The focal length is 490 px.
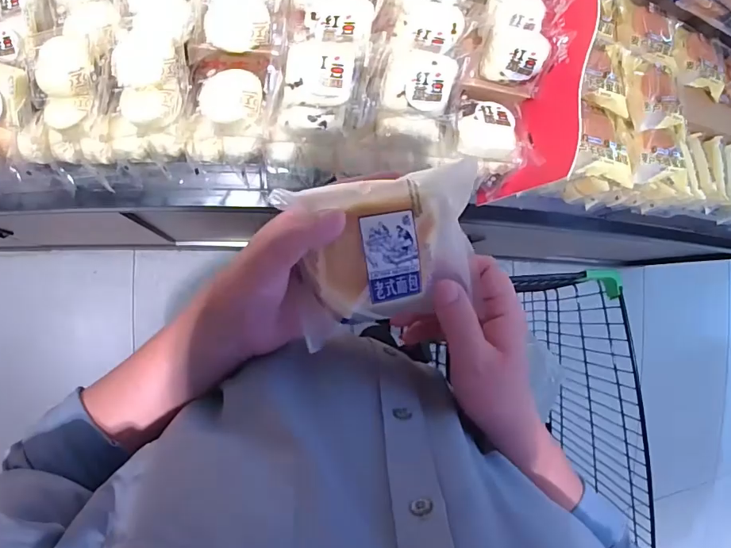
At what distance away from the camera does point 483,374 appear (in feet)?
1.012

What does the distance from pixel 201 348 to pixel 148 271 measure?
118.2 cm

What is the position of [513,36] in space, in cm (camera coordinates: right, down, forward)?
(14.5, -25.1, 44.8)

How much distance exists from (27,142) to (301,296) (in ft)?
1.246

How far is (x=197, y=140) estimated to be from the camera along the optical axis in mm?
481

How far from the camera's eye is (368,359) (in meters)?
0.361

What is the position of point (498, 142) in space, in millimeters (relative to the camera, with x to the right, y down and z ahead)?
(138, -142, 492)

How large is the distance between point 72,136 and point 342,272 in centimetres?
35.5

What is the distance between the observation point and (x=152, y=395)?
31.6 centimetres

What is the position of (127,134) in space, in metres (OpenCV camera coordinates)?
(-0.253, -0.147, 0.454)

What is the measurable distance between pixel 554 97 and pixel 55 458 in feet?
1.880

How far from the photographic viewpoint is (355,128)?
473mm

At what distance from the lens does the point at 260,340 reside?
334mm

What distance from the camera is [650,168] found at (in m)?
0.513

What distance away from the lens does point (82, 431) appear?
283mm

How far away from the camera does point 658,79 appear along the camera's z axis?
1.625ft
